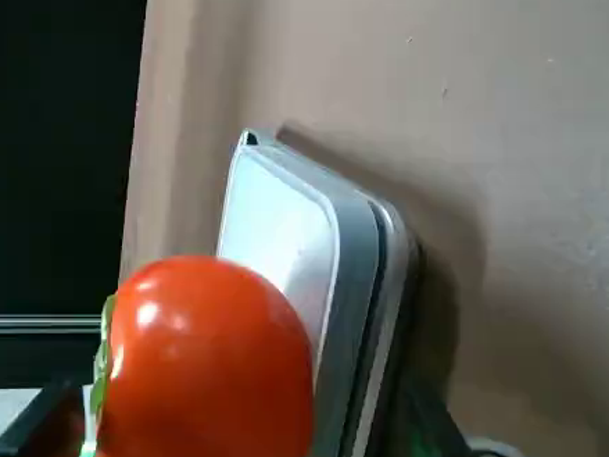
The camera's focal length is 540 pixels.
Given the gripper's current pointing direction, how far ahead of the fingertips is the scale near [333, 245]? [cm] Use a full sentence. In the pointing direction, the distance still to close between the jaws and the scale near [333, 245] is 1.9 cm.
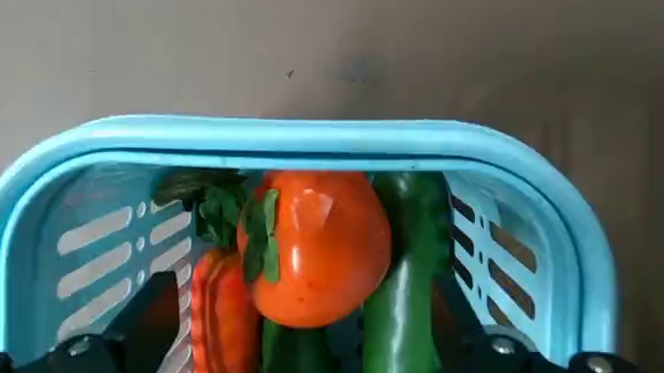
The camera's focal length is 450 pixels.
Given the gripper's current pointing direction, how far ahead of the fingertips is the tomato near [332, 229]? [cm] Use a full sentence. In the pointing direction, the distance still to close between the jaws and the tomato near [332, 229] is 5.0 cm.
